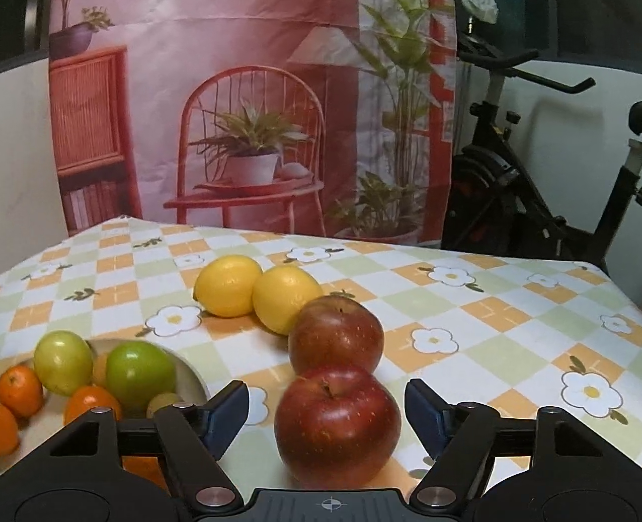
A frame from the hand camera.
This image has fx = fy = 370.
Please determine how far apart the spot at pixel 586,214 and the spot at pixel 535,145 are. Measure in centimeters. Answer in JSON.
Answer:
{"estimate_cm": 36.9}
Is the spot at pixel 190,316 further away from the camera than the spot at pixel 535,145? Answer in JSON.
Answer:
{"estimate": false}
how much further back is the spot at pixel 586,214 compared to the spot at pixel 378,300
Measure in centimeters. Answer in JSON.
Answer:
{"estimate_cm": 75.3}
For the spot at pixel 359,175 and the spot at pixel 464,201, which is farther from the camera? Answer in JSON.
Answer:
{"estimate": "spot at pixel 464,201"}
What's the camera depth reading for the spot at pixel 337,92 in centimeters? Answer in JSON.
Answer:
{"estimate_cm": 103.2}
